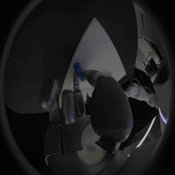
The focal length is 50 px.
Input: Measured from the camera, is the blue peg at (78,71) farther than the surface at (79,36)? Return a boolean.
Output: true
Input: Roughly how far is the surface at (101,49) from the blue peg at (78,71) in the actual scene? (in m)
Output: 0.063 metres
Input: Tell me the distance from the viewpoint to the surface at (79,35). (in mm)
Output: 63 millimetres
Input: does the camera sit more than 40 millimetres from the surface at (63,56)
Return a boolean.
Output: true
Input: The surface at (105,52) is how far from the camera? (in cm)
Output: 10.1 centimetres
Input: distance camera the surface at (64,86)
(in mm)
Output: 139 millimetres
